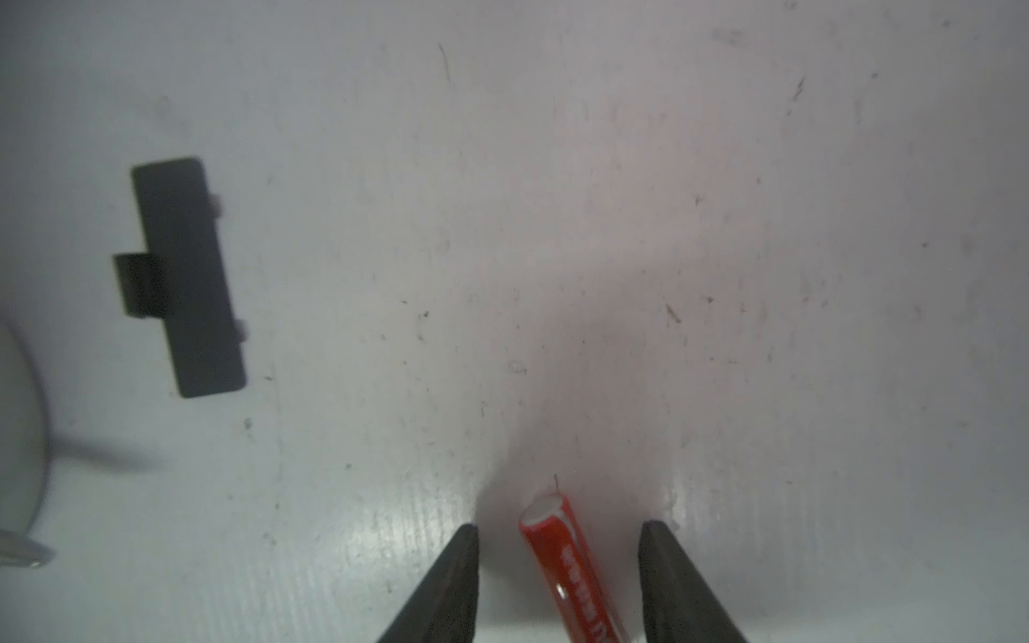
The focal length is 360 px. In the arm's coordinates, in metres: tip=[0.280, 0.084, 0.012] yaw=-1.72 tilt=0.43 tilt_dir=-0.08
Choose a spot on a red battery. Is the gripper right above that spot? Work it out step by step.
Red battery: at (567, 561)
Spot straight below the gripper: (538, 539)
Offset right in the picture: about 0.007 m
Offset up in the picture: about 0.000 m
Picture right, in the arm's axes = (cos(yaw), sin(yaw)) = (cos(-1.72), sin(-1.72)) = (-0.149, -0.989)
Picture up, in the arm's axes = (-sin(yaw), cos(yaw)) = (0.989, -0.149)
Move = offset right * picture right + offset up * picture up = 0.007 * (-0.149, -0.989) + 0.000 * (0.989, -0.149) = (-0.001, -0.007) m
Target = tip + move = (0.280, 0.084) + (-0.001, -0.007) = (0.279, 0.077) m
Length of the move = sqrt((-0.001)^2 + (-0.007)^2) = 0.007 m
Lined up (within 0.02 m)? 0.007 < 0.02, so yes
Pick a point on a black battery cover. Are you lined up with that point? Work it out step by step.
Black battery cover: at (183, 278)
Spot straight below the gripper: (538, 539)
Offset right in the picture: about -0.092 m
Offset up in the picture: about 0.063 m
Picture right, in the arm's axes = (cos(yaw), sin(yaw)) = (cos(-1.72), sin(-1.72)) = (-0.149, -0.989)
Picture up, in the arm's axes = (-sin(yaw), cos(yaw)) = (0.989, -0.149)
Move = offset right * picture right + offset up * picture up = -0.092 * (-0.149, -0.989) + 0.063 * (0.989, -0.149) = (0.076, 0.082) m
Target = tip + move = (0.280, 0.084) + (0.076, 0.082) = (0.356, 0.166) m
Length of the move = sqrt(0.076^2 + 0.082^2) = 0.112 m
Lined up (within 0.02 m)? 0.112 >= 0.02, so no
